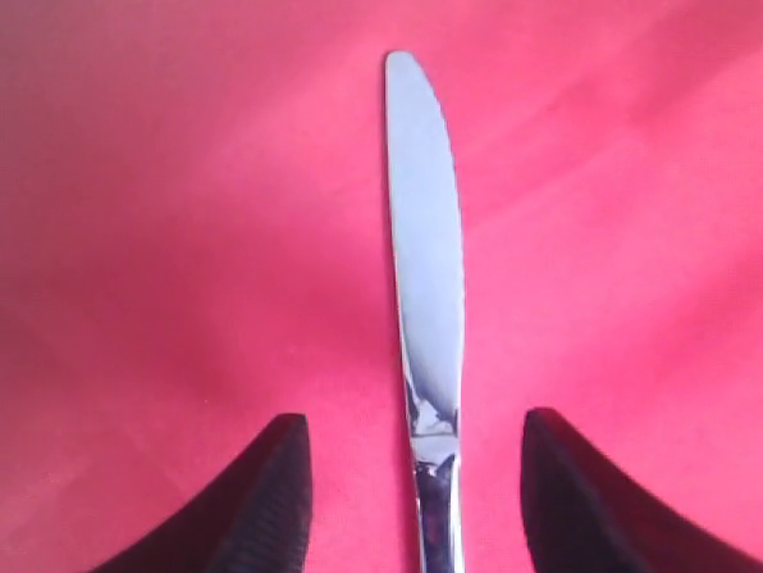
I need to move sideways to line up with the knife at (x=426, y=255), and the move is 0.004m right.
Looking down the gripper's axis, the fingertips are behind the knife by 0.048m.
